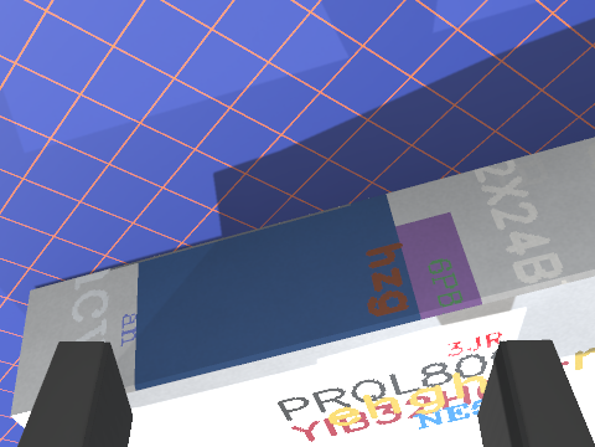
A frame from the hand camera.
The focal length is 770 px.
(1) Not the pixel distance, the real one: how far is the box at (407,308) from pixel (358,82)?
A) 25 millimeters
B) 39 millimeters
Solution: B)
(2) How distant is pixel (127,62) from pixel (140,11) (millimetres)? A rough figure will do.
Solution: 9 millimeters.
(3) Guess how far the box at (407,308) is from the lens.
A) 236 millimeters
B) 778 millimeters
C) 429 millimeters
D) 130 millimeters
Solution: D)
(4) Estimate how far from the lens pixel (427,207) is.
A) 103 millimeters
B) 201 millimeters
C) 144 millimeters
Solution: C)
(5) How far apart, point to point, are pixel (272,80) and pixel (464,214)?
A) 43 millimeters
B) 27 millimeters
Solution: A)
